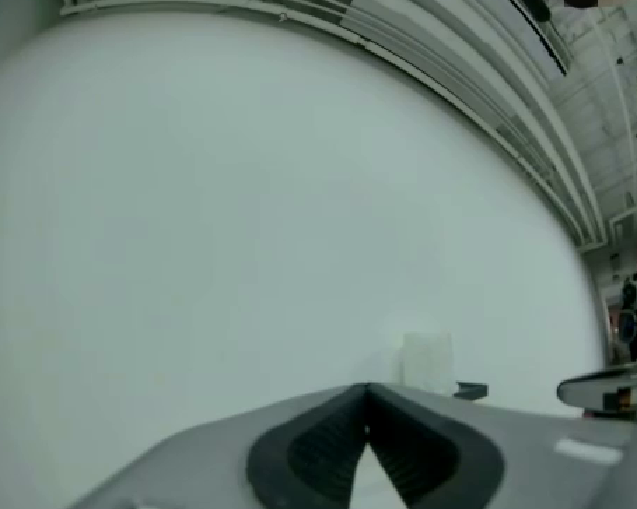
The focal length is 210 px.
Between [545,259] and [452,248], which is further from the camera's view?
[545,259]

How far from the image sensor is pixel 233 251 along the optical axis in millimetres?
333

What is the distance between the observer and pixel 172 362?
0.819ft

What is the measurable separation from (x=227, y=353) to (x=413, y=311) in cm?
36.5

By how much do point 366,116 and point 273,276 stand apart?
0.637 meters

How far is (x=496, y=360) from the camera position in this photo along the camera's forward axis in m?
0.448

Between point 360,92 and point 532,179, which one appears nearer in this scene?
point 360,92

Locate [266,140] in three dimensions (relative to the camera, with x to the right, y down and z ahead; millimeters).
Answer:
(-116, -246, 440)

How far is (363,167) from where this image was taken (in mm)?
526

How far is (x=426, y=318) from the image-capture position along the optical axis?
419 mm

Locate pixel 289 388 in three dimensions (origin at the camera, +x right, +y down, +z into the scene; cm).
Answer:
(-5.1, 20.0, 28.5)

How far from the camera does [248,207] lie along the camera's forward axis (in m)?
0.368

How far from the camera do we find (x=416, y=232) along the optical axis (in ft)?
1.648

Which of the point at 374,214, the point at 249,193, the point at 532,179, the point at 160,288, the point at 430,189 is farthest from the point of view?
the point at 532,179

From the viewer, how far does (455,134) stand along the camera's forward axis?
954 mm

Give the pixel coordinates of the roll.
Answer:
(431, 360)

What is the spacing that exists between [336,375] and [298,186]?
1.173 ft

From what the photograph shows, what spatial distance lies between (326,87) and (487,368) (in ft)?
3.427
